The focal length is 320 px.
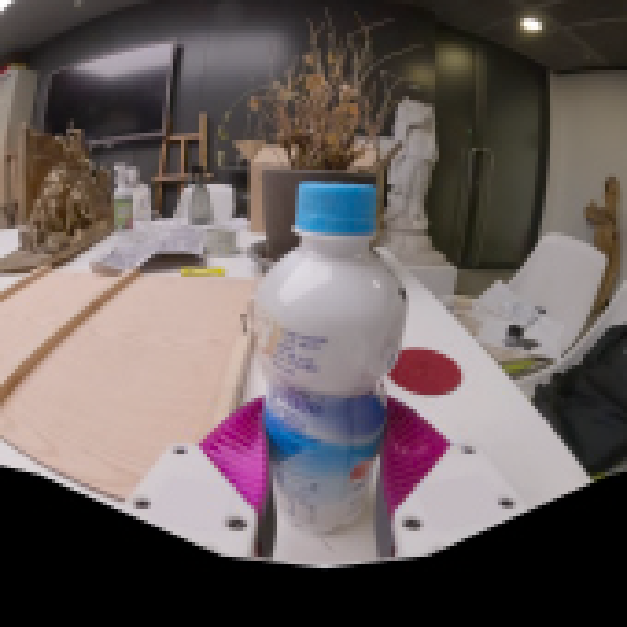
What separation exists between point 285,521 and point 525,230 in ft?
13.278

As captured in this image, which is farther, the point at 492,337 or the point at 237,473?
the point at 492,337

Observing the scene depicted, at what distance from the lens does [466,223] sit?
3.015m

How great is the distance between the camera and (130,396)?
0.904 ft

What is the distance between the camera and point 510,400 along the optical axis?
0.295 metres

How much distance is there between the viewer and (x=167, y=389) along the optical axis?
0.973ft

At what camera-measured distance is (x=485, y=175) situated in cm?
279.2

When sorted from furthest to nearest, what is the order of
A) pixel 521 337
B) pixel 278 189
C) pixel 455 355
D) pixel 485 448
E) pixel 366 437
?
pixel 521 337
pixel 278 189
pixel 455 355
pixel 485 448
pixel 366 437

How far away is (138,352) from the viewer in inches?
13.67

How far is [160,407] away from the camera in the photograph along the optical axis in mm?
271

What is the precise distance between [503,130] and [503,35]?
1.155 m

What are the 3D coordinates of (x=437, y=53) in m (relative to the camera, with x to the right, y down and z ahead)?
(1.198, -2.492, 2.182)

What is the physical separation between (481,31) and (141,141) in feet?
11.640

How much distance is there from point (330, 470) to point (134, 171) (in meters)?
2.619

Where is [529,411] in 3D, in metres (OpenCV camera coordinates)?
(0.226, 0.112, 0.274)

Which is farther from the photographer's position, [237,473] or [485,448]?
[485,448]

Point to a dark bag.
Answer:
[606,400]

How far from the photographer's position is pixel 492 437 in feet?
0.819

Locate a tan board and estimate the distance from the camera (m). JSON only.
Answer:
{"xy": [97, 363], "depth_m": 0.312}

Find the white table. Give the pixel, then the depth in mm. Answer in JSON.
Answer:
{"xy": [507, 411], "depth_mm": 280}

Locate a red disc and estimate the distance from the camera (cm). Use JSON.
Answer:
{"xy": [429, 370], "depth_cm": 35.5}

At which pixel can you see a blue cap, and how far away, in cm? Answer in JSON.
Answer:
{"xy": [337, 212], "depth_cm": 9.3}
